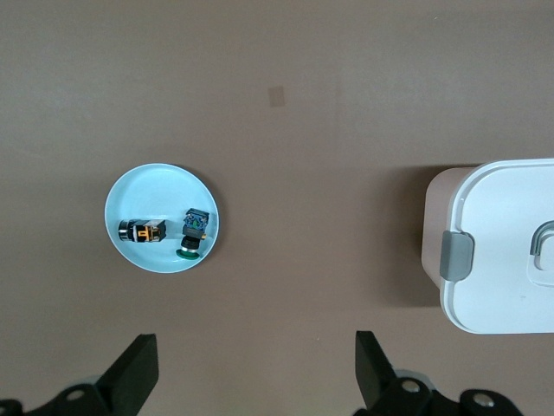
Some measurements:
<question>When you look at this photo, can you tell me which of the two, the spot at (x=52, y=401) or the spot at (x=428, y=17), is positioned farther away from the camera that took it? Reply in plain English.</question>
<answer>The more distant is the spot at (x=428, y=17).</answer>
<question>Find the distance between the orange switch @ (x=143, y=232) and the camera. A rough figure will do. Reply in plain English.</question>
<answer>I'd estimate 531 mm.</answer>
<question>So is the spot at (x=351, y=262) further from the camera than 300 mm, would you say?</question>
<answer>Yes.</answer>
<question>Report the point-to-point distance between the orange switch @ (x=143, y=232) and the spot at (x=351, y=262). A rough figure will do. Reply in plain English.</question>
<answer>Roughly 352 mm in a straight line.</answer>
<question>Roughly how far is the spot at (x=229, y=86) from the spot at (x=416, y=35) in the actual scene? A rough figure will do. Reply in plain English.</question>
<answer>Straight line: 295 mm.</answer>
